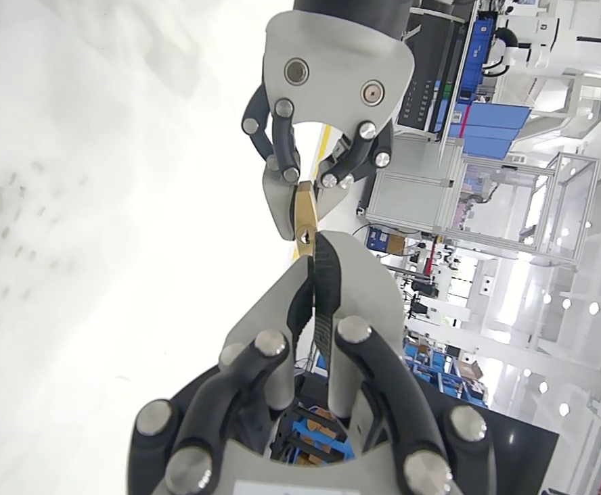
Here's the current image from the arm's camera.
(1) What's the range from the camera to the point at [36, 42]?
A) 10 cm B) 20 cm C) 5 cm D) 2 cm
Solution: B)
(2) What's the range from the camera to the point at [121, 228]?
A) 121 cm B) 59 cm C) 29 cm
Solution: C)
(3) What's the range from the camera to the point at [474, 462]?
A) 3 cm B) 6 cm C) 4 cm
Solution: B)
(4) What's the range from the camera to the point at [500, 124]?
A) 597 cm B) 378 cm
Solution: A)
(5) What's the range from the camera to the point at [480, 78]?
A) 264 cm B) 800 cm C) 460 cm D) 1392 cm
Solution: A)
